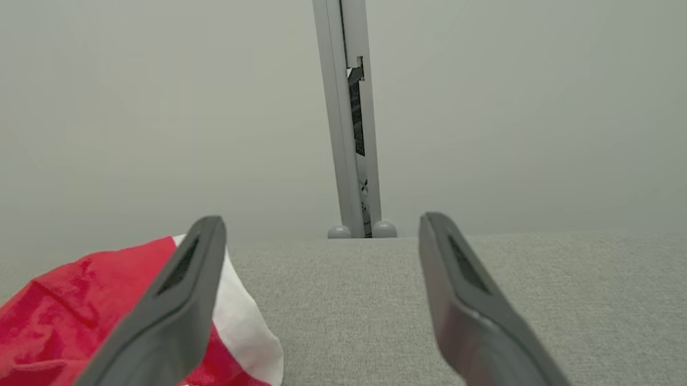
**Question:** Assess if the crumpled red shorts at x=34, y=324 is at a larger distance from the camera than the surface at x=561, y=27. Answer in JSON.
**Answer:** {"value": false}

**Question:** Using depth, how far is the crumpled red shorts at x=34, y=324 from the surface at x=528, y=245 in millimetres? Answer in JSON.
**Answer:** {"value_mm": 380}

**Question:** Has the surface at x=182, y=6 got more than 1000 mm of space between it and the camera? Answer in JSON.
**Answer:** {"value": false}

**Question:** Okay, the surface at x=331, y=86 versus the surface at x=528, y=245: which one's closer to the camera? Answer in JSON.
**Answer:** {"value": "surface at x=528, y=245"}

**Question:** Could you check if the surface at x=258, y=63 is closer to the camera than 850 mm? Answer in JSON.
**Answer:** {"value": true}

**Question:** Which is nearer to the camera, would you say: the surface at x=682, y=261 or the surface at x=435, y=175? Answer in JSON.
**Answer:** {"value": "surface at x=682, y=261"}

**Question:** How much distance lies between the surface at x=331, y=86 and the surface at x=258, y=63, point to point in millimetres? Answer in JSON.
**Answer:** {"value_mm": 109}

**Question:** Based on this photo, what's the distance between the surface at x=435, y=175 and the surface at x=682, y=261 in millimetres? Answer in JSON.
**Answer:** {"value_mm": 376}

